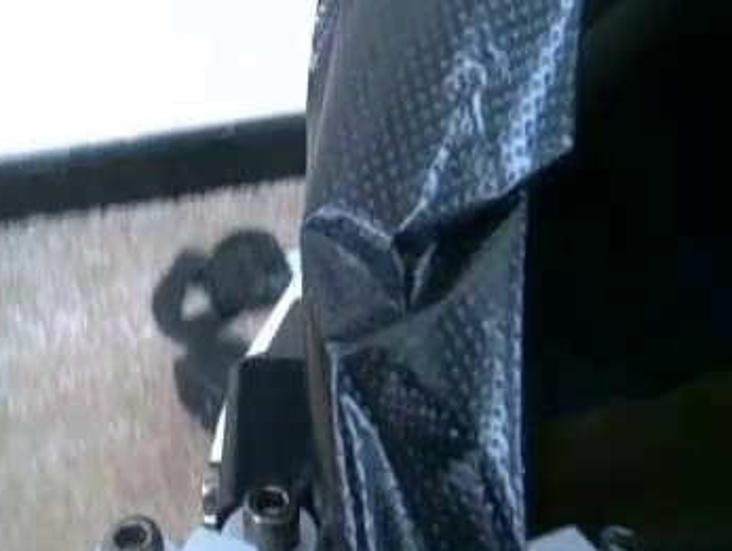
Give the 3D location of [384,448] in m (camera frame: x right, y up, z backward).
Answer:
(0.002, -0.015, -0.081)

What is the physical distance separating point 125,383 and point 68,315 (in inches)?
2.43

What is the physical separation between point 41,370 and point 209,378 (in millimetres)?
120

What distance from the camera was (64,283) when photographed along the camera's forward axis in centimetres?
49.0

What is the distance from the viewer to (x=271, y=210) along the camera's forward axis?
1.854 ft

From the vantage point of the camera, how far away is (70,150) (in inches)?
19.29

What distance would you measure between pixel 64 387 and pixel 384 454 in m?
0.43

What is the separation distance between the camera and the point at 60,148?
0.49 meters

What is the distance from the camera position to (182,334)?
49.4cm

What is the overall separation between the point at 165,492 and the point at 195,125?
214 millimetres

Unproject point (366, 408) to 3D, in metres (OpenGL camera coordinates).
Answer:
(0.000, -0.012, -0.080)

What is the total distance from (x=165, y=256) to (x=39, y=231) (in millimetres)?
100

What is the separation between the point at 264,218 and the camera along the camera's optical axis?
0.56 metres

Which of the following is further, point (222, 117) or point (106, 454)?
point (222, 117)

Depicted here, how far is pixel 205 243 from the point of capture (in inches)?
21.12

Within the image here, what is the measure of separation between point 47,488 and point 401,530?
1.340ft

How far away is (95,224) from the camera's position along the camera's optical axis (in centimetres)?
52.1

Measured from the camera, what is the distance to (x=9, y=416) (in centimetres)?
43.5

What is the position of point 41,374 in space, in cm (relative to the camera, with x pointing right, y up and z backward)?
(-23.0, -5.2, -45.5)
